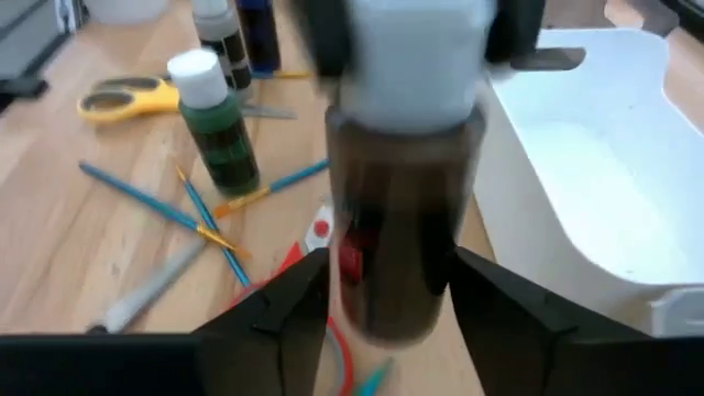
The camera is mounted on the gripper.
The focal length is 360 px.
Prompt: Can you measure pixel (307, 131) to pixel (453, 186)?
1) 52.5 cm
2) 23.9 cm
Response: 2) 23.9 cm

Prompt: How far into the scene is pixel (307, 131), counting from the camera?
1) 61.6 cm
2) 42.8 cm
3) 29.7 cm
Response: 3) 29.7 cm

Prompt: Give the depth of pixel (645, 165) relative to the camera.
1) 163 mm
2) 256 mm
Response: 2) 256 mm

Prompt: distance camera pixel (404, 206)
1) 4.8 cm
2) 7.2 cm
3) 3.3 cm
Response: 2) 7.2 cm

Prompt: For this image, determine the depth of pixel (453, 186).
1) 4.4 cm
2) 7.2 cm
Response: 2) 7.2 cm

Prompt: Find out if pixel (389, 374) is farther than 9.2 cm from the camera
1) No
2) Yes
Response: 2) Yes

